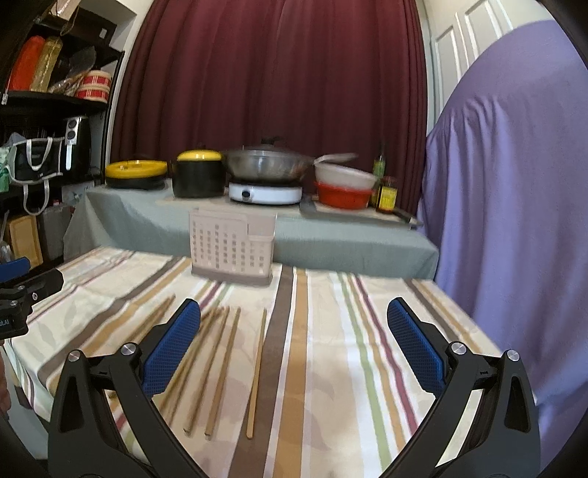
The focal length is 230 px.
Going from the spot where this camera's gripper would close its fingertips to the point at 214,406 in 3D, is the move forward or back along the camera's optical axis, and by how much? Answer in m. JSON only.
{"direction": "forward", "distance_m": 0.056}

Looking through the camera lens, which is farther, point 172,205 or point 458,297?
point 172,205

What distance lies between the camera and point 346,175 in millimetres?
659

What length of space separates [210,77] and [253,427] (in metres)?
1.380

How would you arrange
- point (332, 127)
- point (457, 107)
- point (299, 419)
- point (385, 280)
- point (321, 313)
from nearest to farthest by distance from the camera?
1. point (299, 419)
2. point (321, 313)
3. point (385, 280)
4. point (457, 107)
5. point (332, 127)

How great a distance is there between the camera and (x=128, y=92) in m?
0.861

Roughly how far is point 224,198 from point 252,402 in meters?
0.717

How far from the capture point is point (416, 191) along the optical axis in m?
0.905

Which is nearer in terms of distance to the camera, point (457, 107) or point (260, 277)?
point (260, 277)

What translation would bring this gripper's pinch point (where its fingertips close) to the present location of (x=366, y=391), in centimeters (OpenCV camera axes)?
(8.9, 15.5, 9.3)

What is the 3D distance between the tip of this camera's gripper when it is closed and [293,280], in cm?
38.3

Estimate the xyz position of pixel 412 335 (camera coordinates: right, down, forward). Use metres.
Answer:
(0.051, 0.042, 0.081)

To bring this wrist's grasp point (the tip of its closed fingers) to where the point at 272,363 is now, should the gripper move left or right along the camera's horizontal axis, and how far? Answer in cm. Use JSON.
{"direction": "left", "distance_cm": 3.0}

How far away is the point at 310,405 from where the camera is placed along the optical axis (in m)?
0.205

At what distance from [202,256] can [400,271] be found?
0.535 m

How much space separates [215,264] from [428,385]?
45.5 cm

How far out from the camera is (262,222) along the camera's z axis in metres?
0.465

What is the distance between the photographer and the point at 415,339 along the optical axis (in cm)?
7.9

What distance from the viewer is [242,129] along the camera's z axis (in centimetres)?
105.1

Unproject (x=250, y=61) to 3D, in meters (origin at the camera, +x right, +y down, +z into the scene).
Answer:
(-0.233, -0.924, 0.914)

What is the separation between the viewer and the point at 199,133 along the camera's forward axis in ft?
3.444

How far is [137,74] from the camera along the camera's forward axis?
32.89 inches

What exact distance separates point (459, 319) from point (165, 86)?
63.92 inches

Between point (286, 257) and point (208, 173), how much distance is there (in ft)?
1.356

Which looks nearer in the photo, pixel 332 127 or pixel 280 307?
pixel 280 307

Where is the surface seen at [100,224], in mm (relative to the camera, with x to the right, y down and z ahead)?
(-758, -49, 643)

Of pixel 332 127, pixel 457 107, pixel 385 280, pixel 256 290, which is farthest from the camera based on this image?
pixel 332 127
